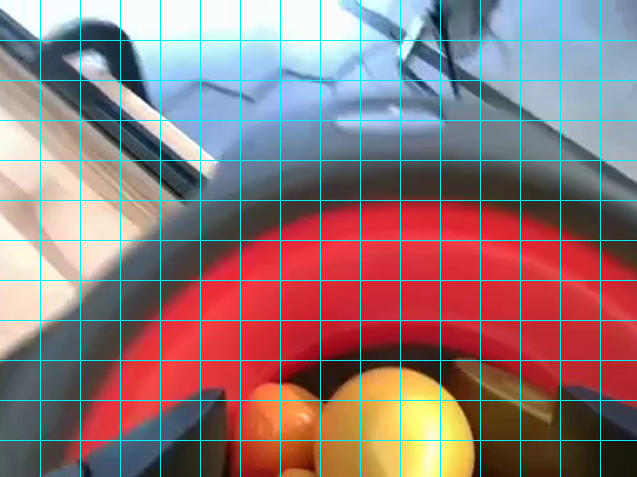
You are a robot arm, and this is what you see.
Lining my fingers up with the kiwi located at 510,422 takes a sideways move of 3.6 cm right.
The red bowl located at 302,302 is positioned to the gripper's left.
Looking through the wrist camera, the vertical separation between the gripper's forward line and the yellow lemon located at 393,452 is 2.2 cm down.
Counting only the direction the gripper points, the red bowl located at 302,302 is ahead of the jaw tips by 6.3 cm.
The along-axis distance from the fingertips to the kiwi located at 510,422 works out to 4.4 cm.
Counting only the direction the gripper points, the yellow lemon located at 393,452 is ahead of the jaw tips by 1.6 cm.
